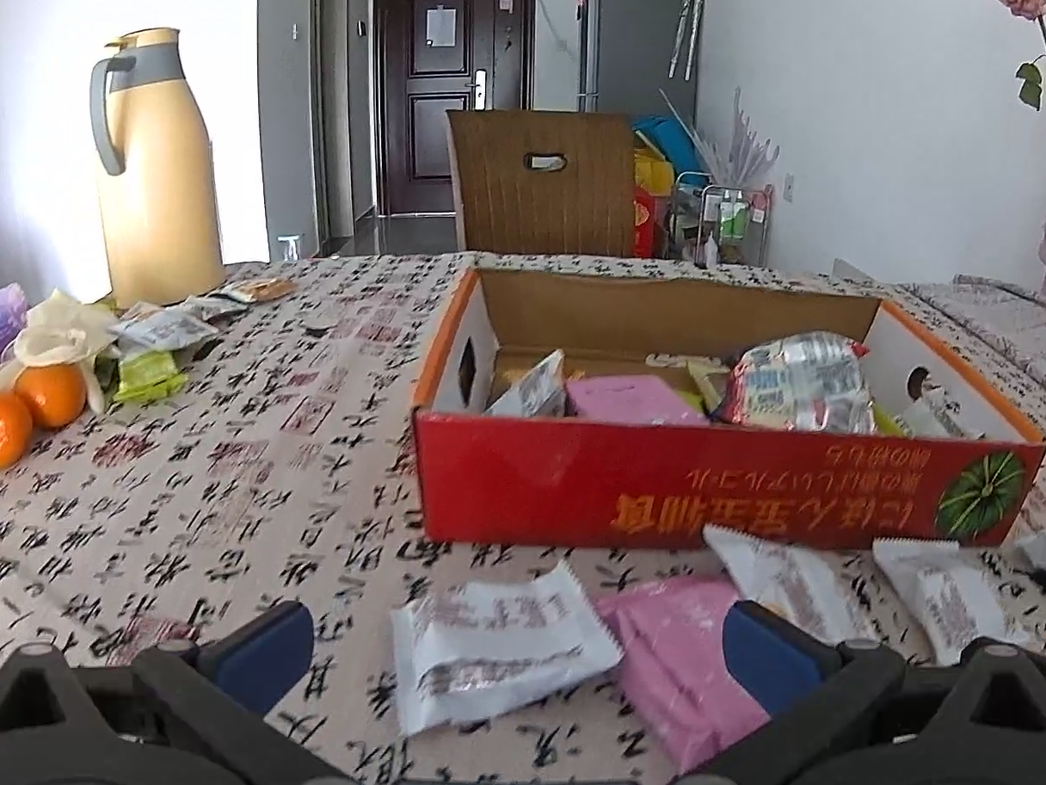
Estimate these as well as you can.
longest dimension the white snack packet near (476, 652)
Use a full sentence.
The estimate for the length of the white snack packet near (476, 652) is 75 millimeters.
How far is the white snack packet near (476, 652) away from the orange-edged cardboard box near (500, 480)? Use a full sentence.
The actual distance between the white snack packet near (476, 652) and the orange-edged cardboard box near (500, 480) is close to 81 millimeters.
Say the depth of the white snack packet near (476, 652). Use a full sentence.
The camera's distance to the white snack packet near (476, 652) comes out to 219 millimeters.
